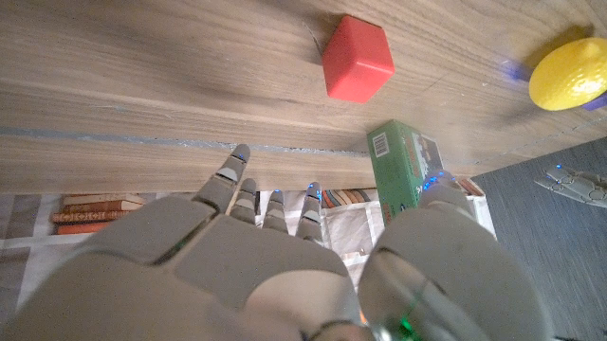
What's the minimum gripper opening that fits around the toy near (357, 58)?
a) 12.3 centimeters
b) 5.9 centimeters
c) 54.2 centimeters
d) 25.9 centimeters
b
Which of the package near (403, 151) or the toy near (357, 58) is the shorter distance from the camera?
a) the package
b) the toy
b
